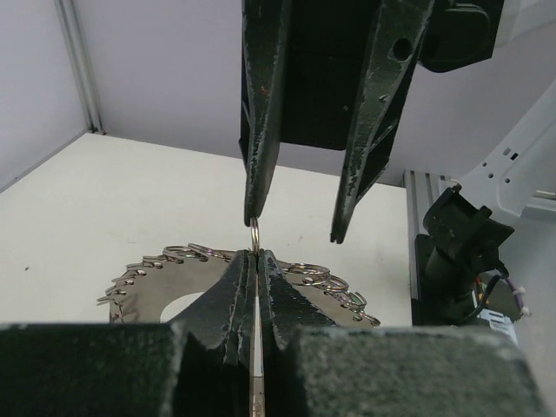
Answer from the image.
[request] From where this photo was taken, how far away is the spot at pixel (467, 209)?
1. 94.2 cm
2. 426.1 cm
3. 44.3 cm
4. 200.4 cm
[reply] 3
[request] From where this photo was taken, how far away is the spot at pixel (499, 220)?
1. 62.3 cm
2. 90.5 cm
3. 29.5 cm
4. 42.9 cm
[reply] 4
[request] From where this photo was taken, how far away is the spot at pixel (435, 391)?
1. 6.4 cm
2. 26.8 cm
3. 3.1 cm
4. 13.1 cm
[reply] 3
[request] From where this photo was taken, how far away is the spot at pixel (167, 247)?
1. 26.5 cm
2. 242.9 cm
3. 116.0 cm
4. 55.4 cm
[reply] 4
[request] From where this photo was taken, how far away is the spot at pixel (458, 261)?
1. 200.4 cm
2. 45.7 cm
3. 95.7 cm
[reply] 2
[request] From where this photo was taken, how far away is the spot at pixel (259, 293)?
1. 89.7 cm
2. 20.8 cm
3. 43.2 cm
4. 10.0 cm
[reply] 4
